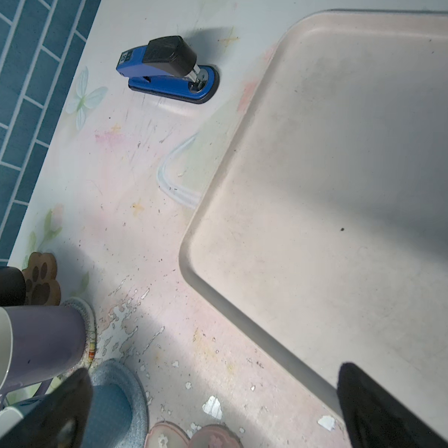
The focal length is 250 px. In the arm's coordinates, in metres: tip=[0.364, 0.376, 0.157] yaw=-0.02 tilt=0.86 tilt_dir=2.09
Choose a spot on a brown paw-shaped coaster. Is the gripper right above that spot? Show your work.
Brown paw-shaped coaster: at (40, 273)
Going straight down, the gripper lands at: (295, 334)
Offset right in the picture: about -0.405 m
Offset up in the picture: about 0.068 m
Picture right, in the arm's axes = (cos(yaw), sin(yaw)) = (cos(-0.02), sin(-0.02)) = (1.000, -0.020)
Picture up, in the arm's axes = (-sin(yaw), cos(yaw)) = (0.020, 1.000)
Move = offset right * picture right + offset up * picture up = -0.405 * (1.000, -0.020) + 0.068 * (0.020, 1.000) = (-0.404, 0.076) m
Target = tip + move = (0.364, 0.376) + (-0.404, 0.076) = (-0.040, 0.452) m
Length of the move = sqrt((-0.404)^2 + 0.076^2) = 0.411 m
Lined up (within 0.02 m)? 0.411 >= 0.02, so no
